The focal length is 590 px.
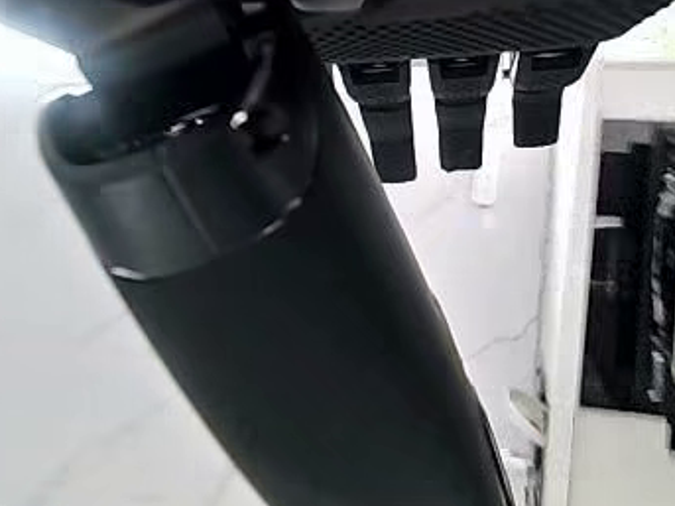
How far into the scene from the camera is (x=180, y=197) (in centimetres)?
6.2

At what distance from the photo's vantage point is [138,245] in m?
0.07

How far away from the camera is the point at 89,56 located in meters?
0.06

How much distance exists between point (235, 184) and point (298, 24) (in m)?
0.02

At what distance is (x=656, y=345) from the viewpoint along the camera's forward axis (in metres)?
1.04

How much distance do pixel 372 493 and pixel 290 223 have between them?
0.04 meters

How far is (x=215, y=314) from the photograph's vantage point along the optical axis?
0.07 meters

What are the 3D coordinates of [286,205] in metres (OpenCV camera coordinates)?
(-0.005, -0.005, 0.063)

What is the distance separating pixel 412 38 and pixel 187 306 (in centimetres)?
4.8

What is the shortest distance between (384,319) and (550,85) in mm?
84

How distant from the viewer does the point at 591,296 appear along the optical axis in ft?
3.49

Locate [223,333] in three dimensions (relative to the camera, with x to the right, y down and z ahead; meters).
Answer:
(-0.013, 0.009, 0.069)

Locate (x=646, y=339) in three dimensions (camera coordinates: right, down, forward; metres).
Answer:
(0.559, 0.156, 1.044)

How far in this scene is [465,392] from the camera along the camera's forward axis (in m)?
0.09

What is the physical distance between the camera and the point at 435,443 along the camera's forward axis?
0.08 m

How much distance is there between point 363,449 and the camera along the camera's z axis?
0.260 ft

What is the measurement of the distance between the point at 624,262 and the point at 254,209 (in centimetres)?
111.4
